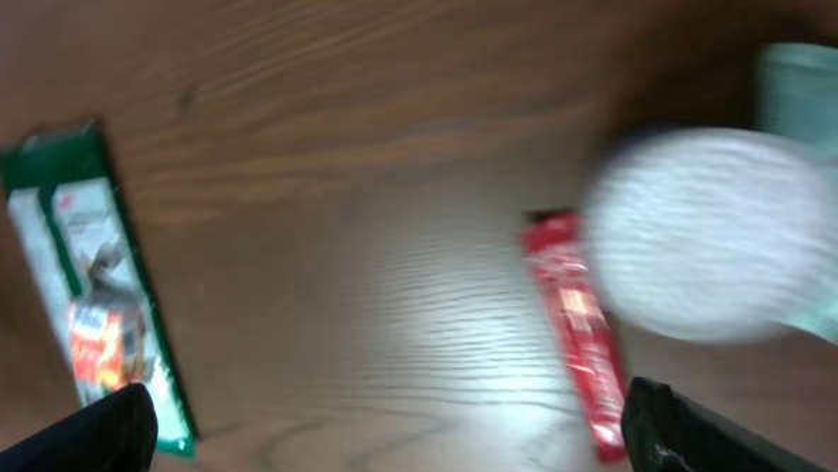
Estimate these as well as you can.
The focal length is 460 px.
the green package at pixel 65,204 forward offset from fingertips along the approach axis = 285 mm
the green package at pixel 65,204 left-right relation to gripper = Left
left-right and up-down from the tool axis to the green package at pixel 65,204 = Left by 263 mm / down by 49 mm
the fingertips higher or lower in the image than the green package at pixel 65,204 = Lower
